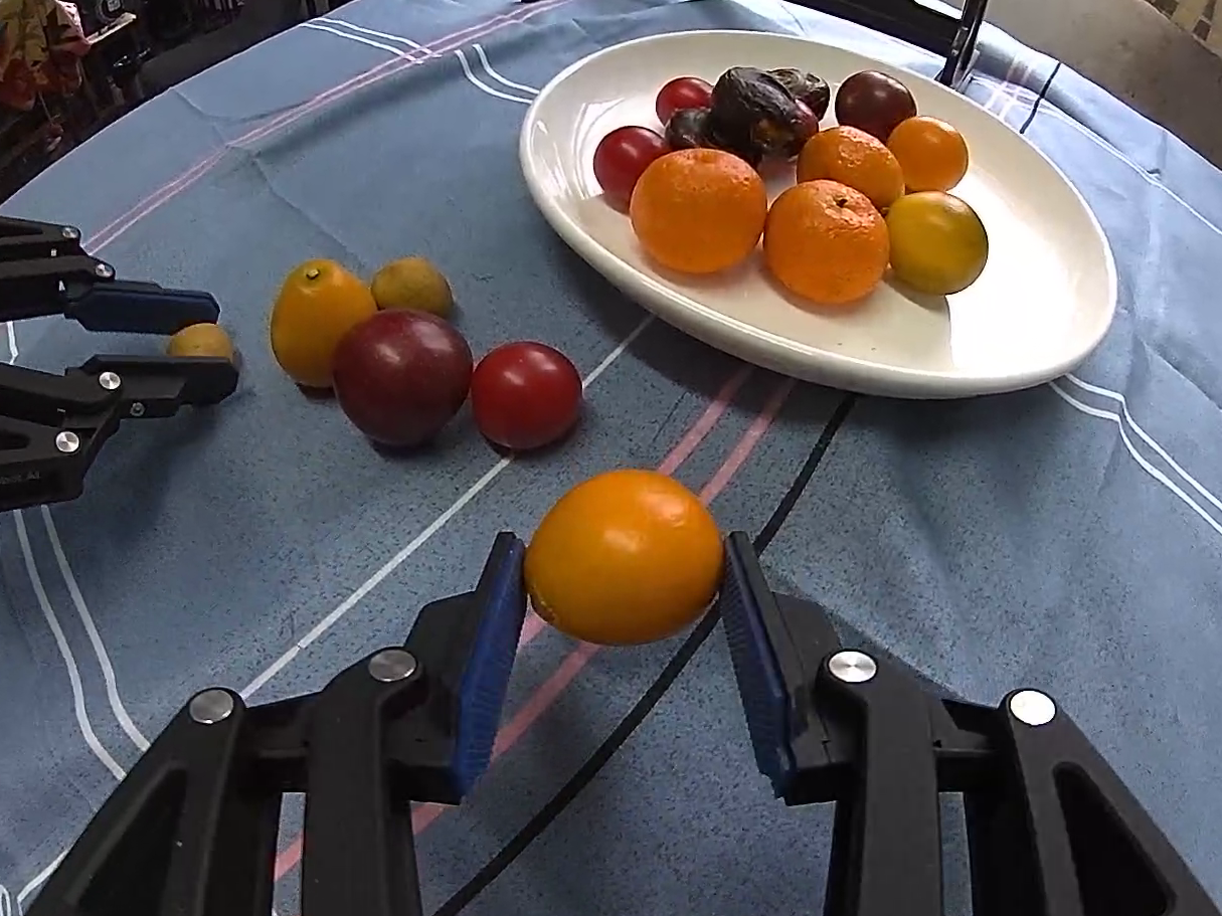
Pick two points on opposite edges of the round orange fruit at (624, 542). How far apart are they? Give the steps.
Real size ≈ 3.4 cm
Edge pixels: (624, 469), (624, 646)
Apparent size = 646 − 469 = 177 px
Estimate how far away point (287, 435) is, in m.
0.174
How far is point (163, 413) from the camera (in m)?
0.152
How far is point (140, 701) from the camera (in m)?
0.115
